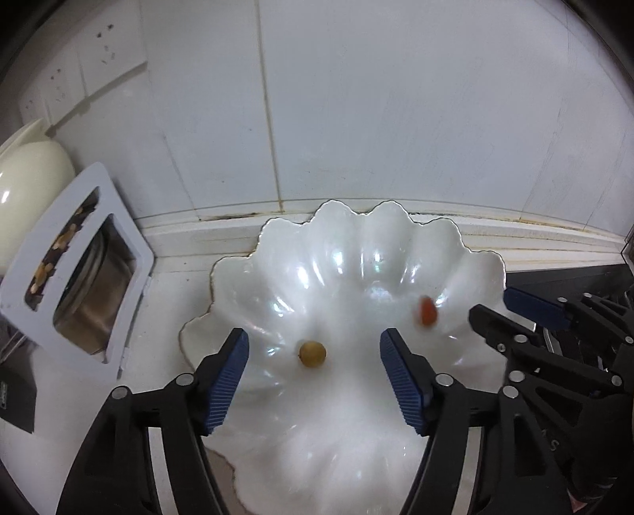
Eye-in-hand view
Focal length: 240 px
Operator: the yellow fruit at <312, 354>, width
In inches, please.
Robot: 0.9 inches
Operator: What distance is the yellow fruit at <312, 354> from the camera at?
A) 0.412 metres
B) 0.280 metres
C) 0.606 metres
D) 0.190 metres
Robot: D
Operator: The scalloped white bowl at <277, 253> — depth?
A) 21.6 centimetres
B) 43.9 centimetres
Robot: A
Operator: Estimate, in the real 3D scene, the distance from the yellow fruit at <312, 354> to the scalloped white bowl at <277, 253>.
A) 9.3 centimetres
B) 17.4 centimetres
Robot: A
